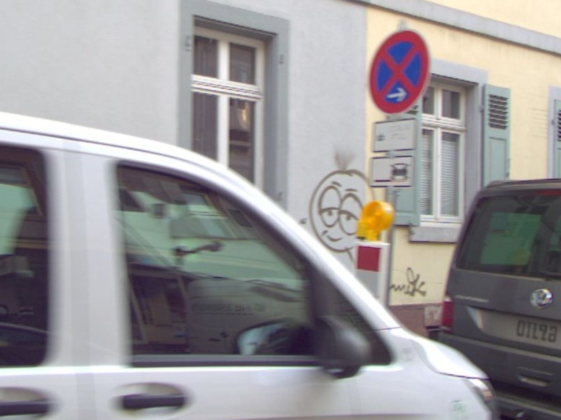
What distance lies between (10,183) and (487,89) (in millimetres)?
8401

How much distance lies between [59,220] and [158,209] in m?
0.28

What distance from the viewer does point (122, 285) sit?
186 cm

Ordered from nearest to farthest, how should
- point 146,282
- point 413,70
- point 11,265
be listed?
point 11,265 < point 146,282 < point 413,70

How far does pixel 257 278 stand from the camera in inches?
90.8

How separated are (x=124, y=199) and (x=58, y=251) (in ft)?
0.82

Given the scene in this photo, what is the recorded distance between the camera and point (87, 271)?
73.0 inches

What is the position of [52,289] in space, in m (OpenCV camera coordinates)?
(-0.61, 0.20, 1.72)

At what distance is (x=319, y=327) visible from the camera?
229cm

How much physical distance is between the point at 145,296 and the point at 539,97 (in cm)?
925

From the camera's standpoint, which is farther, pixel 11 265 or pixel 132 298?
pixel 132 298

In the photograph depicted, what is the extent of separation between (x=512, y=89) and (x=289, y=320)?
815 cm

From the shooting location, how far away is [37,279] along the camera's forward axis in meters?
1.72

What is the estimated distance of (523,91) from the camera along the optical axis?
9.96 metres

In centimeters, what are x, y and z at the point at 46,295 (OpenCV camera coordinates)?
(-61, 21, 170)

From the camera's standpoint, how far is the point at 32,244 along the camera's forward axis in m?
1.62

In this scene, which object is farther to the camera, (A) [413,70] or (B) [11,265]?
(A) [413,70]

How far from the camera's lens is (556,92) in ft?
34.4

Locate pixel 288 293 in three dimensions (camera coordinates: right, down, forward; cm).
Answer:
(2, 28, 240)

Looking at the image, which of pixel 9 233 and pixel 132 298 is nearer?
pixel 9 233

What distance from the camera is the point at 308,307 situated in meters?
2.45

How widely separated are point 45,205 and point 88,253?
0.18 m

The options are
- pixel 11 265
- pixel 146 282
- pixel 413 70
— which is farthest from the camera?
pixel 413 70
